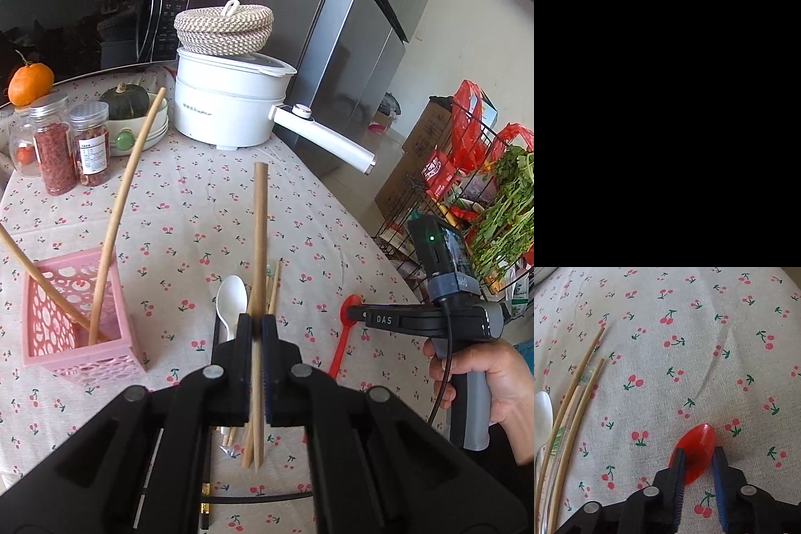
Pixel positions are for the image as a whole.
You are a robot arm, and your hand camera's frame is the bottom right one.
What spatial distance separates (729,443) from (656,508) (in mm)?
69

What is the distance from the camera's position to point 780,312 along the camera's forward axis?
0.437 ft

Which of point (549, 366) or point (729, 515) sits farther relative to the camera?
point (549, 366)

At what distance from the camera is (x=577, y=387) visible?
6.65 inches

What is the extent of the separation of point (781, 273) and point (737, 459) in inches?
7.27

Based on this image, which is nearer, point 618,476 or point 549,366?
point 618,476

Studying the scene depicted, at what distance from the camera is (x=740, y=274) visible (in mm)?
158

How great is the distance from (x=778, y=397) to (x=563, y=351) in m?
0.215

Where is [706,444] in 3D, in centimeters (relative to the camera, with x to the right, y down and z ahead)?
(2.2, 2.5, 11.1)

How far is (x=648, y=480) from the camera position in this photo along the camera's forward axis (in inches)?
5.12

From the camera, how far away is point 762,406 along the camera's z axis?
0.119 metres

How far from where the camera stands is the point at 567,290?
0.788ft

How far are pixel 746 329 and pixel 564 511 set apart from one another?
0.731 feet

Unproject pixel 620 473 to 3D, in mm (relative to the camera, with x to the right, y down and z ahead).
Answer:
(-37, 53, 138)

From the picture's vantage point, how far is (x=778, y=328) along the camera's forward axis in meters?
0.130

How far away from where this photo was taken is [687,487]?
12.0 cm
